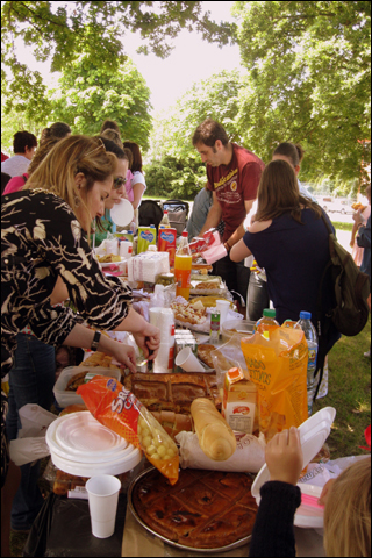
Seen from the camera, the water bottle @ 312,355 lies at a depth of 1.56 m.
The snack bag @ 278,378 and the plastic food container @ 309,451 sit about 0.21 m from each other.
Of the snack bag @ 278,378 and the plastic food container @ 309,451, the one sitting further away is the snack bag.
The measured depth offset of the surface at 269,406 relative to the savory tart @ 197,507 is 0.16 m.
